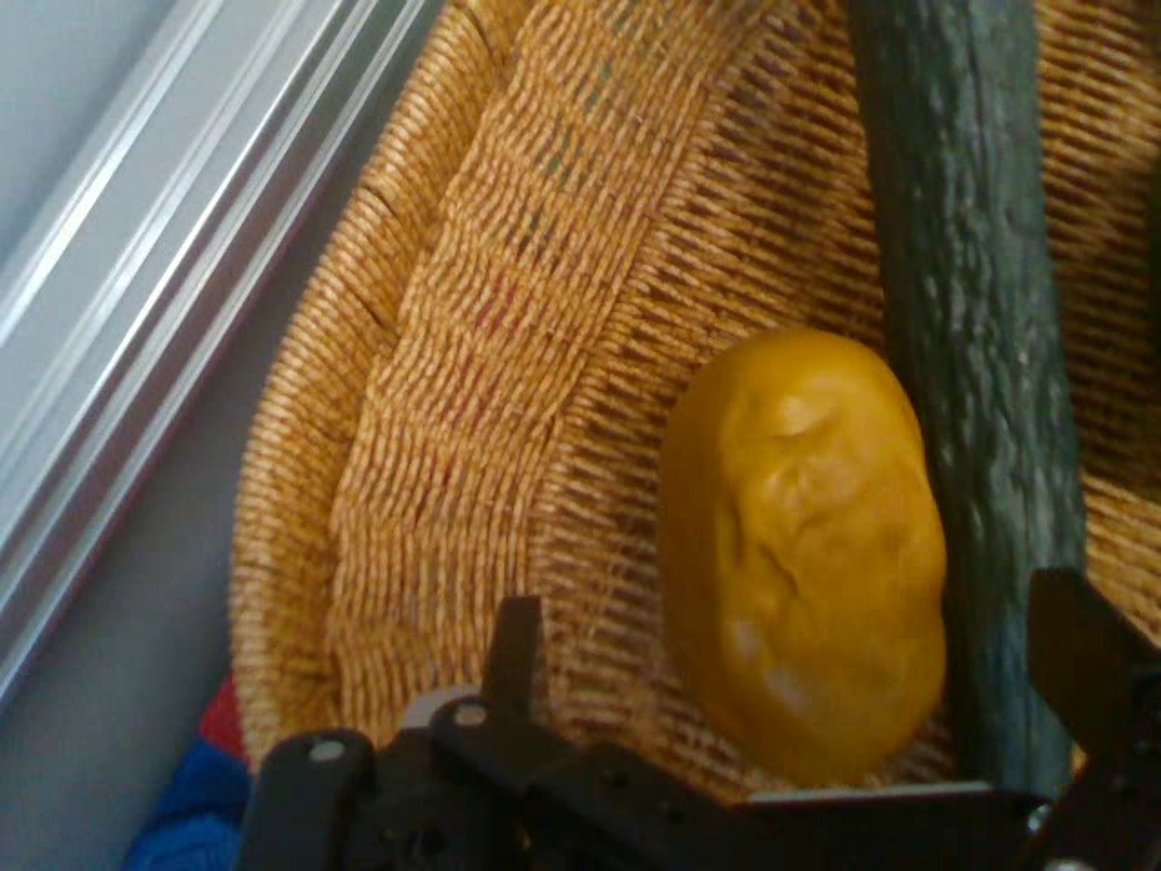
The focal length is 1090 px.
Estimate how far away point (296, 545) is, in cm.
23.0
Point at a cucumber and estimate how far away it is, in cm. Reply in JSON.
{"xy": [973, 363], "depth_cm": 22.4}
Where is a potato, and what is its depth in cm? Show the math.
Pixel: (802, 554)
Edges: (659, 569), (944, 547)
Span in the image = √((944 − 659)² + (569 − 547)²) = 286 px
True span ≈ 5.9 cm
Depth = focal length × true span ÷ span in the image = 1090 × 5.9 ÷ 286 = 22.5 cm
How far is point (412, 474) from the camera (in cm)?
26.2
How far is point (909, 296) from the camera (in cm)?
23.3
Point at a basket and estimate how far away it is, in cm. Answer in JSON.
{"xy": [454, 420], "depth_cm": 27.0}
